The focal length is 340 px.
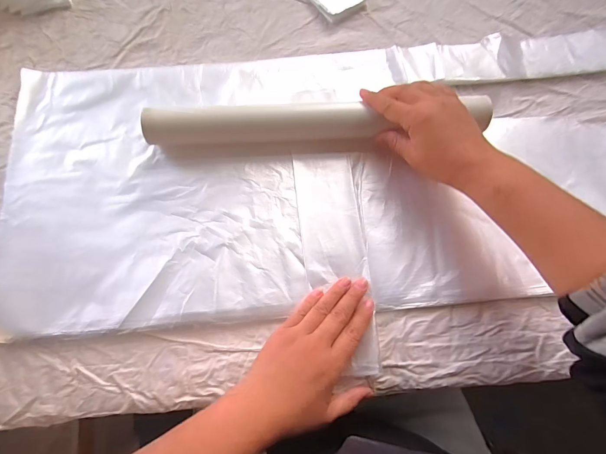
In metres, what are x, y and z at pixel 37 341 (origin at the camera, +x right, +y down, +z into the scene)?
(-0.249, 0.107, 0.315)

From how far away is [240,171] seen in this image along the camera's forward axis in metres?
0.365

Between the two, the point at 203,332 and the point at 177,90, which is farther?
the point at 177,90

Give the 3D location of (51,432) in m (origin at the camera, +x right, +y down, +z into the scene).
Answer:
(-0.458, 0.374, 0.613)

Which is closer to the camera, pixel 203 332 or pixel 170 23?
pixel 203 332

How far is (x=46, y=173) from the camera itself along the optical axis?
14.11 inches

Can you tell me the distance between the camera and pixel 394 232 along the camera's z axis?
0.347m

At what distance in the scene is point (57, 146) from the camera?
1.210ft

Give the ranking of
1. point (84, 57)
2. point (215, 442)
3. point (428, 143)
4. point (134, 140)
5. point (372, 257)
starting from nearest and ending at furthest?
point (215, 442)
point (428, 143)
point (372, 257)
point (134, 140)
point (84, 57)

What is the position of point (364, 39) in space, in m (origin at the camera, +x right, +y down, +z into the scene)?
(0.079, -0.241, 0.432)

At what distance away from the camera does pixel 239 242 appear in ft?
1.116

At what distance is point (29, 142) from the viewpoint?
365 mm

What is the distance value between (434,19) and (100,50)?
0.430 metres

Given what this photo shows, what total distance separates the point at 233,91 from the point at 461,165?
10.18 inches

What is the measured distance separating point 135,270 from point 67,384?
118mm

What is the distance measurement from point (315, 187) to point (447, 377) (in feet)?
0.743

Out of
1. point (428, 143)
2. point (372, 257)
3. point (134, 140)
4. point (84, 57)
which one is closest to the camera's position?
point (428, 143)

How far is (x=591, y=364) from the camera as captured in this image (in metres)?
0.240

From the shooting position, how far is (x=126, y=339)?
0.320 m

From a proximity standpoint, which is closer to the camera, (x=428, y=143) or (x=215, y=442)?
(x=215, y=442)

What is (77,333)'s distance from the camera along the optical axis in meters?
0.314

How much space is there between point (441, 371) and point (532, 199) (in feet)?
0.575

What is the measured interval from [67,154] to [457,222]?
42.6 centimetres
